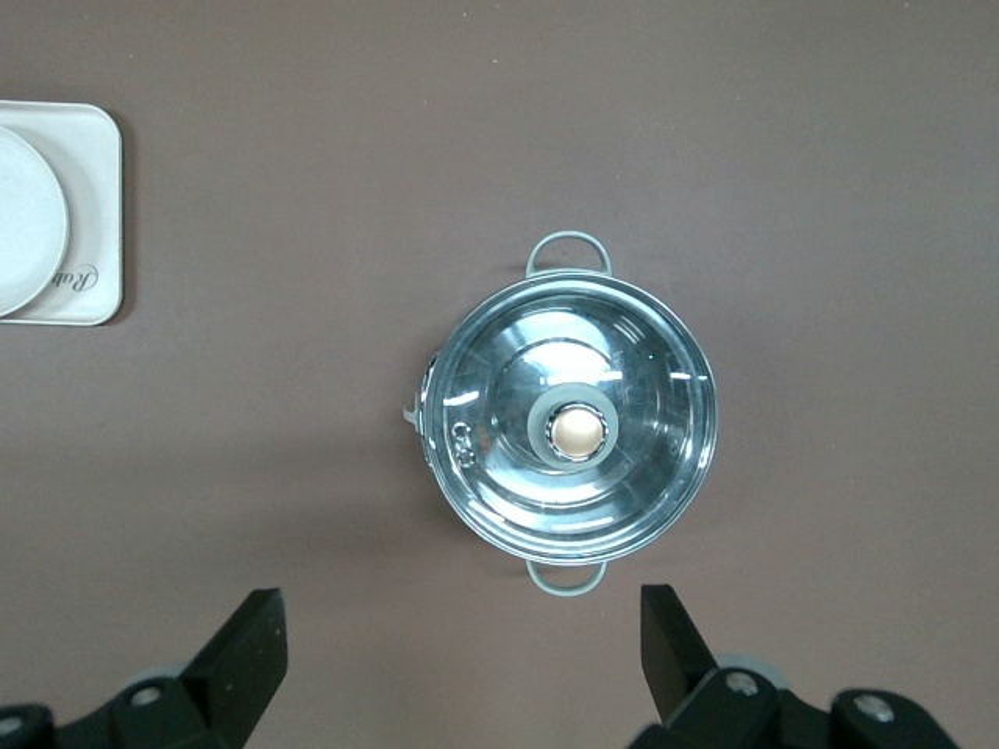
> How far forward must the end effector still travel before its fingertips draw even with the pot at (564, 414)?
about 28.6 centimetres
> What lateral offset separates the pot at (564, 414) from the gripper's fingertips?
right: 5.9 centimetres
